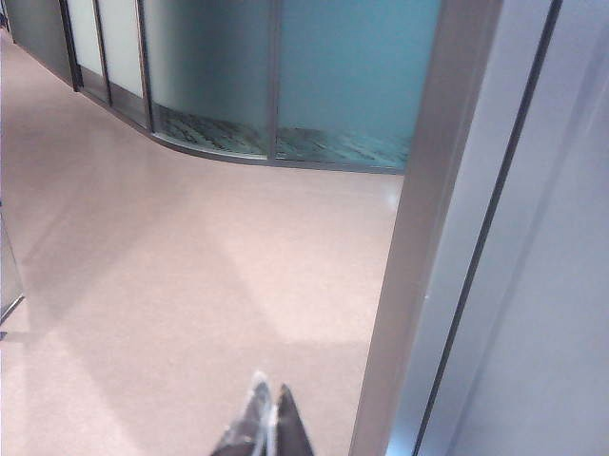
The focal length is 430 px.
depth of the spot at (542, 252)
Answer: 247 millimeters
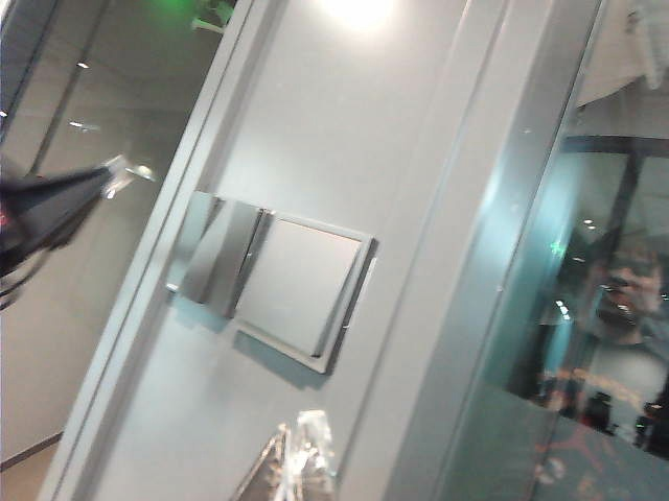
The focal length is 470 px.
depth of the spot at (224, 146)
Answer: 409 millimeters
